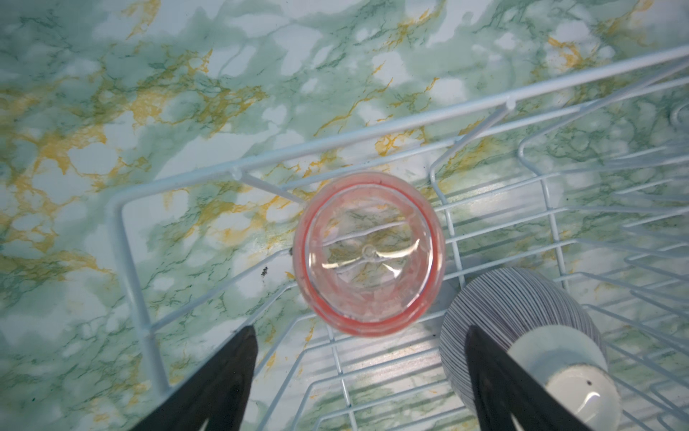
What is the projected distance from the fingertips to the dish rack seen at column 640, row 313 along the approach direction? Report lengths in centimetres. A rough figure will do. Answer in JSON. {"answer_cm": 9}
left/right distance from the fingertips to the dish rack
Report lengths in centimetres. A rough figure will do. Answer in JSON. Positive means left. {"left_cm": -26}
